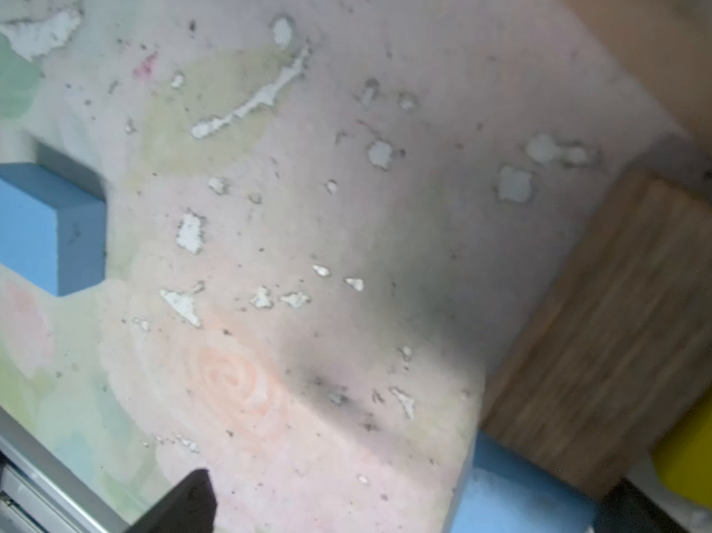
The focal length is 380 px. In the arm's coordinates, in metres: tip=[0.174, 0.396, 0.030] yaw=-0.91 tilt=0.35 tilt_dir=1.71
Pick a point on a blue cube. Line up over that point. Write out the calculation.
Blue cube: at (44, 220)
Going straight down, the gripper lands at: (410, 439)
Gap right in the image ≈ -0.105 m
Gap up in the image ≈ 0.056 m
Image right, in the arm's axes = (cos(yaw), sin(yaw)) = (cos(-0.91), sin(-0.91)) = (0.614, -0.790)
Image up, in the arm's axes = (-sin(yaw), cos(yaw)) = (0.790, 0.614)
Move = gap right × image right + gap up × image up = -0.105 × (0.614, -0.790) + 0.056 × (0.790, 0.614) = (-0.020, 0.117) m
Goal = tip + move = (0.174, 0.396) + (-0.020, 0.117) = (0.154, 0.513) m
Distance to move = √((-0.020)² + 0.117²) = 0.119 m
Lined up already (within 0.02 m)? 0.119 ≥ 0.02, so no
